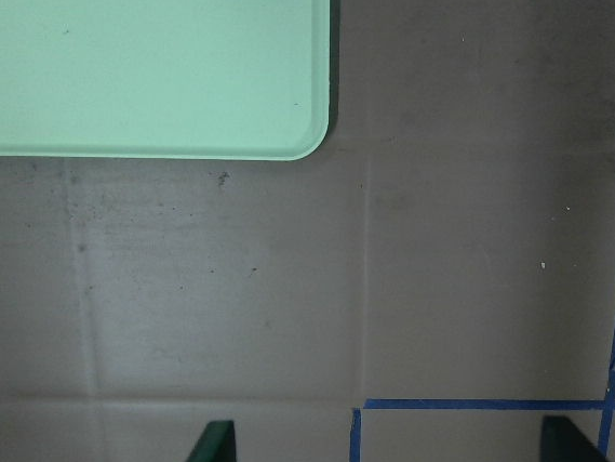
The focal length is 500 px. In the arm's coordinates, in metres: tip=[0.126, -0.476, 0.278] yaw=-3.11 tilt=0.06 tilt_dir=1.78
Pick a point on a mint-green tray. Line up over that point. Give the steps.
Mint-green tray: at (114, 73)
Going straight down, the gripper lands at: (361, 265)
Offset right in the image ~ -0.193 m
Offset up in the image ~ 0.162 m
Image right, in the arm's axes = (cos(yaw), sin(yaw)) = (cos(-3.11), sin(-3.11)) = (-1.000, -0.032)
Image up, in the arm's axes = (-sin(yaw), cos(yaw)) = (0.032, -1.000)
Move = offset right * image right + offset up * image up = -0.193 * (-1.000, -0.032) + 0.162 * (0.032, -1.000) = (0.198, -0.156) m
Goal = tip + move = (0.126, -0.476) + (0.198, -0.156) = (0.324, -0.632) m
Distance to move = sqrt(0.198**2 + (-0.156)**2) = 0.252 m
Lined up before the move (within 0.02 m)? 0.252 >= 0.02, so no
